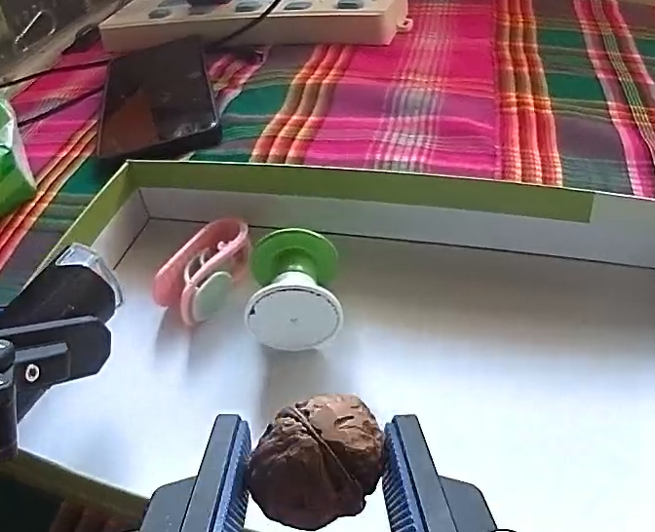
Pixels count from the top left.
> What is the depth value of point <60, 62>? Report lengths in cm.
49
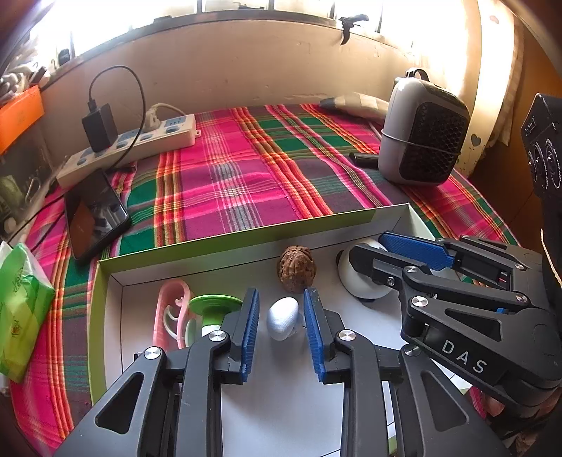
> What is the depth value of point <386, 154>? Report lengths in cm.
21
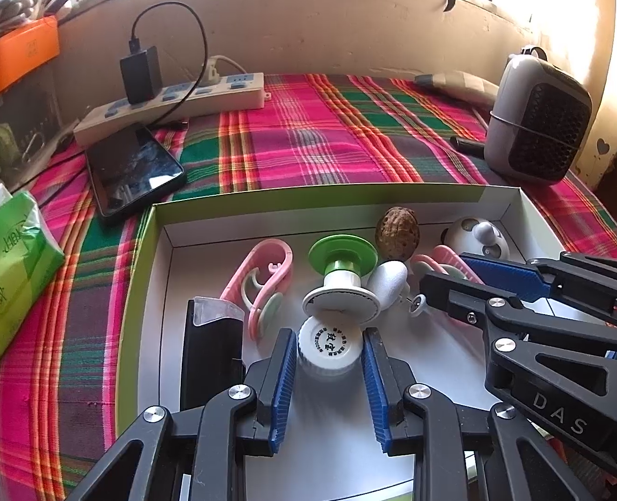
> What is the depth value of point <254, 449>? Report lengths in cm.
6
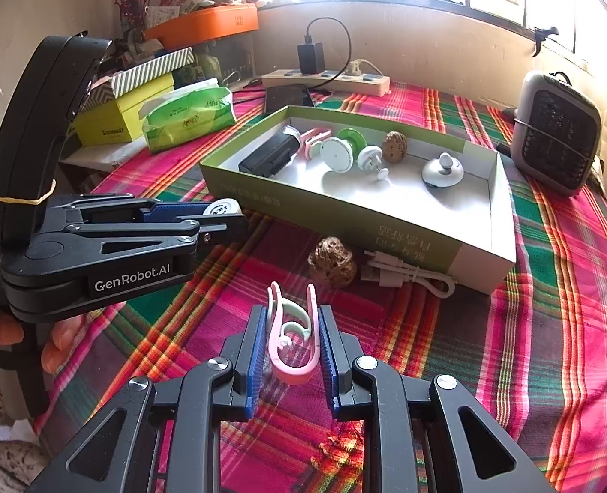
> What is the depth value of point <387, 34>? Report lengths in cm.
42
